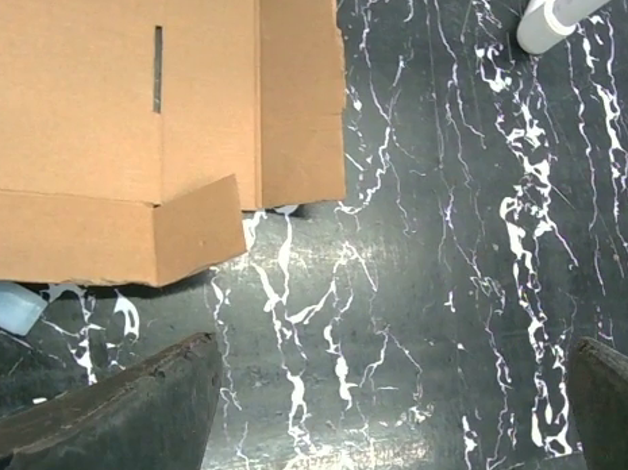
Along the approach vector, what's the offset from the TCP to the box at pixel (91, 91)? 23.1 centimeters
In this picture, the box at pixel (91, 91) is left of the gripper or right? left
